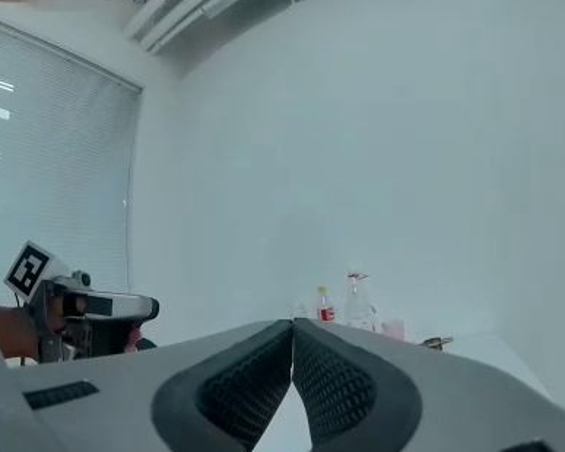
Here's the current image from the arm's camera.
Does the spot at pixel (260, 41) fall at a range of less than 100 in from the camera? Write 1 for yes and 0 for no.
1

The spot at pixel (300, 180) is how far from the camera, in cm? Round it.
93 cm

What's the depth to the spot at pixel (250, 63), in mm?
1160 mm

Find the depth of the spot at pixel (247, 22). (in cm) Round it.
123 cm

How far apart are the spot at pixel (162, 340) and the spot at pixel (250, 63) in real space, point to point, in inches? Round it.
72 in

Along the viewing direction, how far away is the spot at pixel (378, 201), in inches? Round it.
30 in

